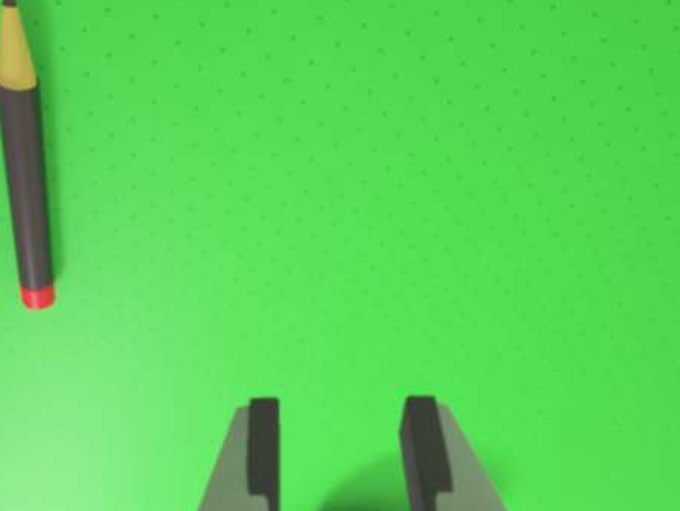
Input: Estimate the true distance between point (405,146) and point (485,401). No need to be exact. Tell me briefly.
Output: Looks like 154 mm.
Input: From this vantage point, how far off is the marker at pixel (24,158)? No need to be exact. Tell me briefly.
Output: 182 mm or so.
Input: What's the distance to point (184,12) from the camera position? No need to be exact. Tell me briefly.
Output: Approximately 171 mm.
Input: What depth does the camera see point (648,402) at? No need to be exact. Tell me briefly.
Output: Maybe 320 mm.
